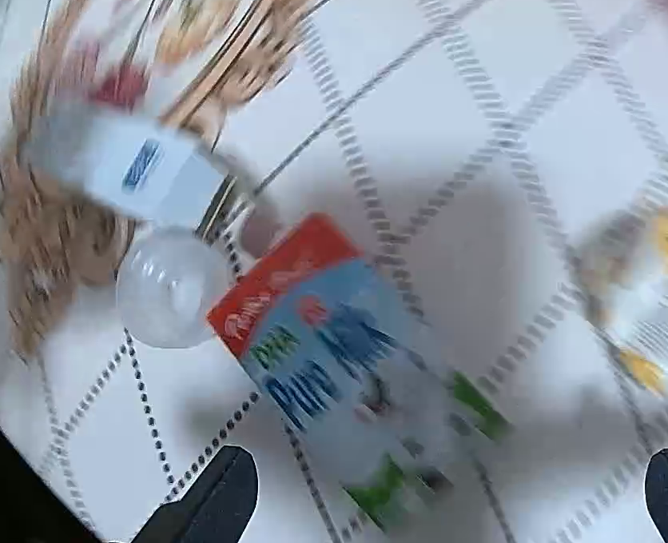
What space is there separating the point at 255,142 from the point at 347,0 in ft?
0.27

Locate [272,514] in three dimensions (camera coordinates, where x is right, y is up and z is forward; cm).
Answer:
(-2.6, -8.6, 16.3)

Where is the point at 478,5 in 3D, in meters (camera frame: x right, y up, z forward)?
(0.058, 0.121, 0.193)

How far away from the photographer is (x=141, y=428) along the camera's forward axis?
18.4 centimetres

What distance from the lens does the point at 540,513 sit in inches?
5.51

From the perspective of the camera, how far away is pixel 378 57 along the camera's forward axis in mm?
197

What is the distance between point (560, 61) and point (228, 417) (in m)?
0.19

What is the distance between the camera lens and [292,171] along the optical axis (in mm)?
192

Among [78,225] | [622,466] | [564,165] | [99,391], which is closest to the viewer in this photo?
[622,466]

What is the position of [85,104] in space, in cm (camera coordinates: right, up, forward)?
(-11.4, 7.4, 19.0)

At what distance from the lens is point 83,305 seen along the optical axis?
0.671 ft

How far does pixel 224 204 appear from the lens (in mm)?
195

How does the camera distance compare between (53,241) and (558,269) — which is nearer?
(558,269)

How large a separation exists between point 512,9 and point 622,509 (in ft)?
0.69

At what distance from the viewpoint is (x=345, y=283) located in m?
0.15

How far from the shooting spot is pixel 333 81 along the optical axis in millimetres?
198

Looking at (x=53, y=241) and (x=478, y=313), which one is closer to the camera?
(x=478, y=313)

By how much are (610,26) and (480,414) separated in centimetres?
17.6

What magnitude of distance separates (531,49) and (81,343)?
231 mm

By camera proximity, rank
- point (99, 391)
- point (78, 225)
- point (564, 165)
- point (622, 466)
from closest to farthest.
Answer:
point (622, 466), point (564, 165), point (99, 391), point (78, 225)

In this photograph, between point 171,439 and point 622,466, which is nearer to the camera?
point 622,466

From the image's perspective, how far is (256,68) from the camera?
211 mm

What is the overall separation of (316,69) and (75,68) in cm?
16.1
